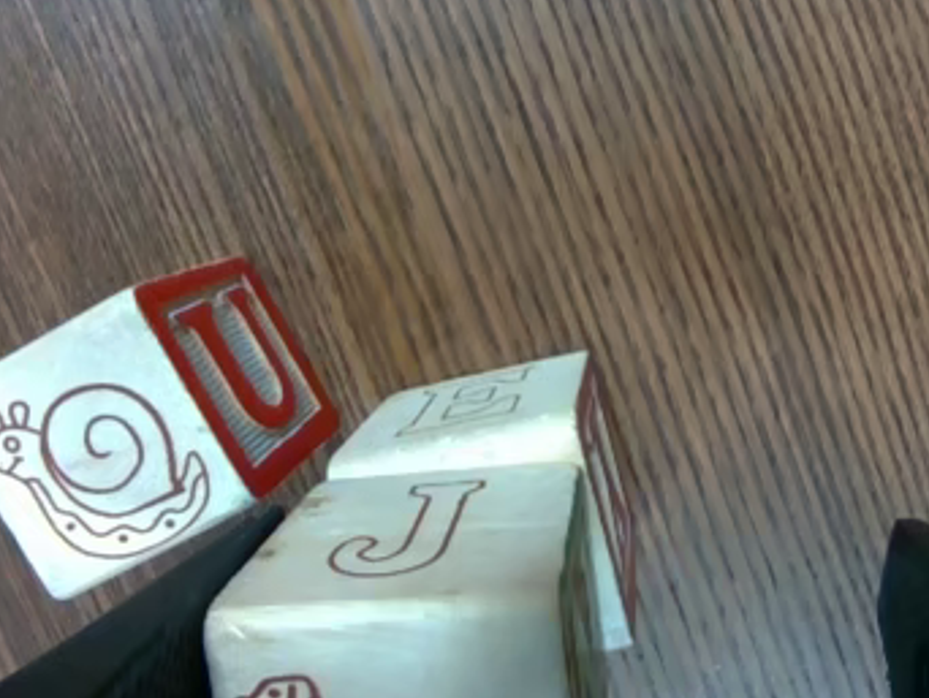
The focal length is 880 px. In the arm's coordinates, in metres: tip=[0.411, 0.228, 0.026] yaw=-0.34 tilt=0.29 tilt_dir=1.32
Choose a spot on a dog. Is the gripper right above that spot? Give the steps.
Dog: at (435, 585)
Spot straight below the gripper: (581, 562)
Error right in the picture ≈ -0.012 m
Error up in the picture ≈ 0.009 m, ignoring height (the point only appears below the landing spot because of the viewpoint)
Picture right, in the arm's axes = (cos(yaw), sin(yaw)) = (cos(-0.34), sin(-0.34)) = (0.943, -0.333)
Picture up, in the arm's axes = (-sin(yaw), cos(yaw)) = (0.333, 0.943)
Move = error right * picture right + error up * picture up = -0.012 * (0.943, -0.333) + 0.009 * (0.333, 0.943) = (-0.008, 0.012) m
New position = tip + move = (0.411, 0.228) + (-0.008, 0.012) = (0.403, 0.240) m
Distance to move = sqrt((-0.008)^2 + 0.012^2) = 0.014 m
Lined up (within 0.02 m)? 0.014 < 0.02, so yes
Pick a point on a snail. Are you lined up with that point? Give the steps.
Snail: at (131, 430)
Spot straight below the gripper: (581, 562)
Error right in the picture ≈ -0.054 m
Error up in the picture ≈ 0.011 m
Picture right, in the arm's axes = (cos(yaw), sin(yaw)) = (cos(-0.34), sin(-0.34)) = (0.943, -0.333)
Picture up, in the arm's axes = (-sin(yaw), cos(yaw)) = (0.333, 0.943)
Move = error right * picture right + error up * picture up = -0.054 * (0.943, -0.333) + 0.011 * (0.333, 0.943) = (-0.047, 0.028) m
New position = tip + move = (0.411, 0.228) + (-0.047, 0.028) = (0.364, 0.256) m
Distance to move = sqrt((-0.047)^2 + 0.028^2) = 0.055 m
Lined up (within 0.02 m)? 0.055 >= 0.02, so no
